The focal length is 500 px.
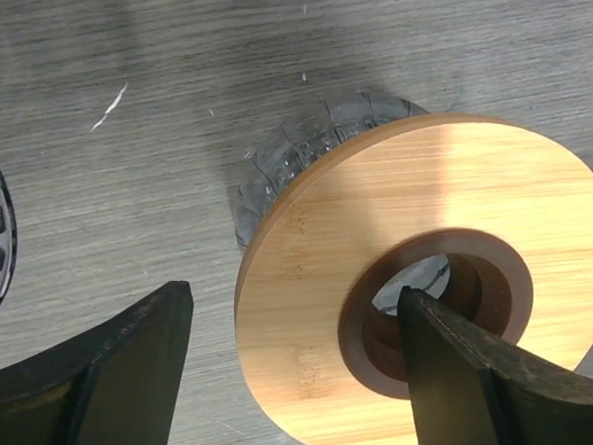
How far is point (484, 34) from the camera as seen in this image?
222 mm

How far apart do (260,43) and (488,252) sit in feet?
0.422

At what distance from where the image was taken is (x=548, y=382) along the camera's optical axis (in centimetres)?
7.4

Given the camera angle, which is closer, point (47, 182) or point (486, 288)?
point (486, 288)

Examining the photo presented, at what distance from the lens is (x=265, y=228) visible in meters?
0.129

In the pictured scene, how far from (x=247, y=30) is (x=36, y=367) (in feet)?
0.533

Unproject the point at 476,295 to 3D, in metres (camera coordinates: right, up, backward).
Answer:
(0.057, -0.023, -0.156)

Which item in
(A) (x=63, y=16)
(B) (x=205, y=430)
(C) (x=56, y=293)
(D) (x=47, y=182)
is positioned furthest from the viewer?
(B) (x=205, y=430)

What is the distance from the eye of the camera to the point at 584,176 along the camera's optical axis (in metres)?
0.135

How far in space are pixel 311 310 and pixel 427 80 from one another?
13.6 centimetres

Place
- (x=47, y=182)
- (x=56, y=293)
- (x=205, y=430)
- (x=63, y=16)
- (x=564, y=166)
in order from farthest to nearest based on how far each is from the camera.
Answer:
1. (x=205, y=430)
2. (x=56, y=293)
3. (x=47, y=182)
4. (x=63, y=16)
5. (x=564, y=166)

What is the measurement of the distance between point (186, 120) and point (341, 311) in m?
0.120

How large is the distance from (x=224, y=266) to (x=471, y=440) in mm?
178

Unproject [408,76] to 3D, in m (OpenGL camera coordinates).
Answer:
(0.051, 0.066, -0.224)

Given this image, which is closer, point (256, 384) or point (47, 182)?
point (256, 384)

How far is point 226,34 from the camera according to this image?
20.5 centimetres

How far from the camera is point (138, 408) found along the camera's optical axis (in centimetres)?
10.2

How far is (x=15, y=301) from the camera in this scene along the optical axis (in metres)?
0.240

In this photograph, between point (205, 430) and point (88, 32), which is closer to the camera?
point (88, 32)

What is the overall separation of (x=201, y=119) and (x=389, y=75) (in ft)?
0.281

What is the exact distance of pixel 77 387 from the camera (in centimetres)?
7.5

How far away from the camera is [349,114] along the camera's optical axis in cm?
22.7

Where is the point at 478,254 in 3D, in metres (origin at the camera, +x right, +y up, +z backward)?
(0.051, -0.009, -0.139)
